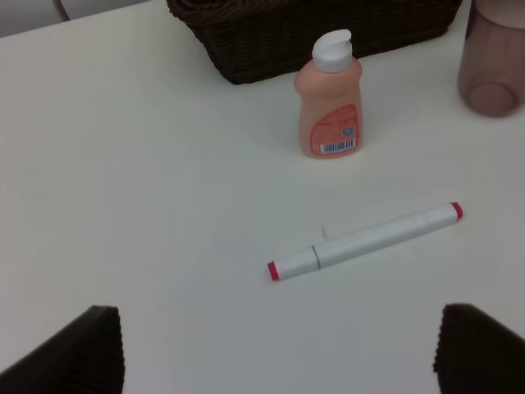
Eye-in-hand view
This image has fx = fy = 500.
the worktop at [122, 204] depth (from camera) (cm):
43.9
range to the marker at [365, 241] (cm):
38.3
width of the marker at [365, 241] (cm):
1.7
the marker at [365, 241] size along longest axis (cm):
15.6
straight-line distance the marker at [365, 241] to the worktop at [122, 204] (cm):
21.1
